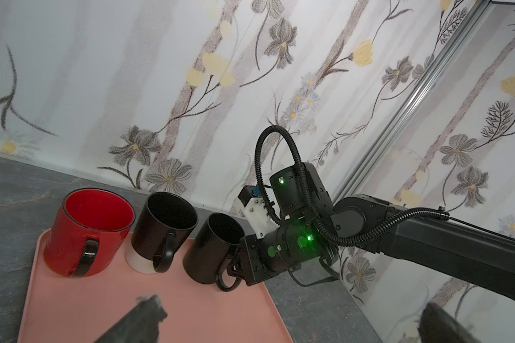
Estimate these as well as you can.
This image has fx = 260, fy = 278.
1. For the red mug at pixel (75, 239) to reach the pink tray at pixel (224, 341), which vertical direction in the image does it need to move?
Down.
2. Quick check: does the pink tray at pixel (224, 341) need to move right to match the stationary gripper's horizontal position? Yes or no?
Yes.
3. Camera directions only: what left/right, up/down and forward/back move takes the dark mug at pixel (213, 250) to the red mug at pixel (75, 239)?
13.7 cm to the left, 5.5 cm up and 13.5 cm back.
